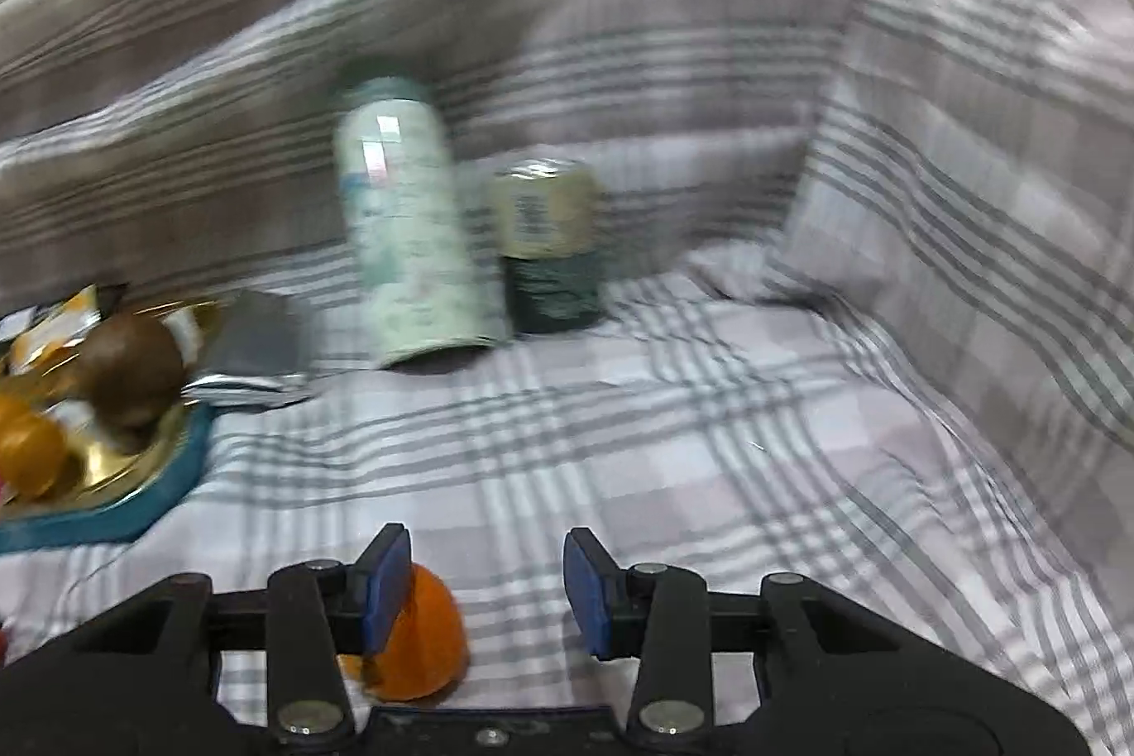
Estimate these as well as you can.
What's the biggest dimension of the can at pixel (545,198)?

About 99 mm, I think.

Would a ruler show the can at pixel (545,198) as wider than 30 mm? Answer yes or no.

yes

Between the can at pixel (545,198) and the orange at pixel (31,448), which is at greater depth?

The more distant is the can.

